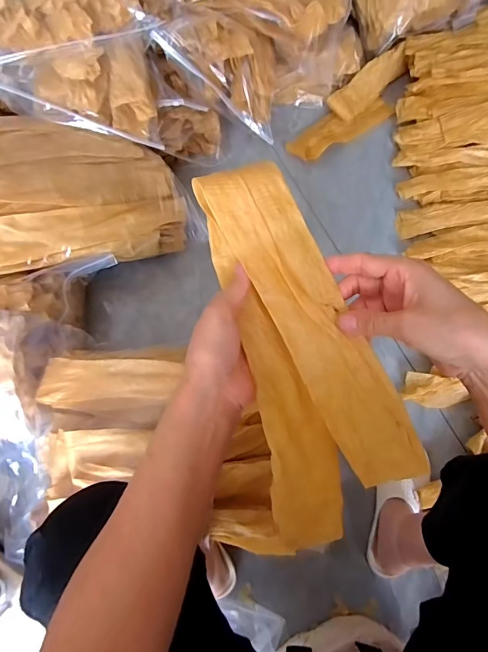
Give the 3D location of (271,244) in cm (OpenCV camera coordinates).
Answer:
(2.4, -6.5, 33.6)

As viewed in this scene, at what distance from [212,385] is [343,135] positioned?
942 millimetres

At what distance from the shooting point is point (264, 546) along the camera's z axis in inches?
22.49

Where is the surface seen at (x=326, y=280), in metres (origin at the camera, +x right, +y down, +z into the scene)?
(0.068, -0.036, 0.332)

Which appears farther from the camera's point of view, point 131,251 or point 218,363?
point 131,251

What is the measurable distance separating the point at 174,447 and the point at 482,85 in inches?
43.69

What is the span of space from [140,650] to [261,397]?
0.625 feet

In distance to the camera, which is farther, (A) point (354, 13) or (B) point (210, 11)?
(A) point (354, 13)

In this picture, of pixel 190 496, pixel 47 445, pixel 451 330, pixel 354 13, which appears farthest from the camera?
pixel 354 13

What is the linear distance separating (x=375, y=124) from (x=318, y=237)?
1.205ft

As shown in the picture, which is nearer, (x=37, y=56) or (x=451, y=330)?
(x=451, y=330)

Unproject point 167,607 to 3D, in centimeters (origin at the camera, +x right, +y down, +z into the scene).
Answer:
(-5.1, 19.0, 27.4)

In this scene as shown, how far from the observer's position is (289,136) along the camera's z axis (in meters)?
1.06

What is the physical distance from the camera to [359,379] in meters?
0.33

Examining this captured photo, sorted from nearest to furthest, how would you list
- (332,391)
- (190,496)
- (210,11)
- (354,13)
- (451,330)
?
(451,330)
(190,496)
(332,391)
(210,11)
(354,13)

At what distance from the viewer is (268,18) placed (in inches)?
38.09

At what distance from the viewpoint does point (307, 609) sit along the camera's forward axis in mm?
667

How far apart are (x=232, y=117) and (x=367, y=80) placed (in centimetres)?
36.1

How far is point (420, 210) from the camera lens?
93.7cm

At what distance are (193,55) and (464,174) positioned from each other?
652mm

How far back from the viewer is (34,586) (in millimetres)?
332

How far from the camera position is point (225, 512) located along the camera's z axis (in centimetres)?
58.3

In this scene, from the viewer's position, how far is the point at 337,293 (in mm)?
330
